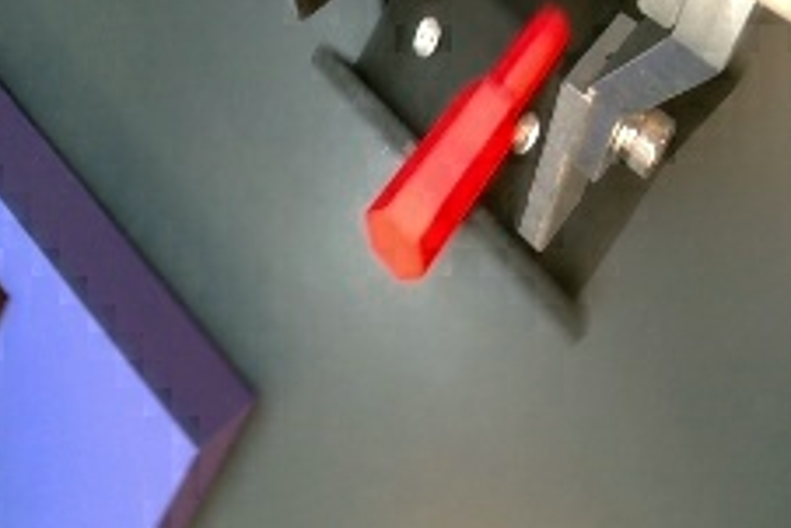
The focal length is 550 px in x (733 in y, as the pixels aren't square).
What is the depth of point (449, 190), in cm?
16.5
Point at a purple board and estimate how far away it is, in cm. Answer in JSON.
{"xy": [96, 421], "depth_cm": 22.6}
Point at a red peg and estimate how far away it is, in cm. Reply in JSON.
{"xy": [442, 180], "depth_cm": 16.5}
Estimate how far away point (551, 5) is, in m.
0.21
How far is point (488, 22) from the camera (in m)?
0.23
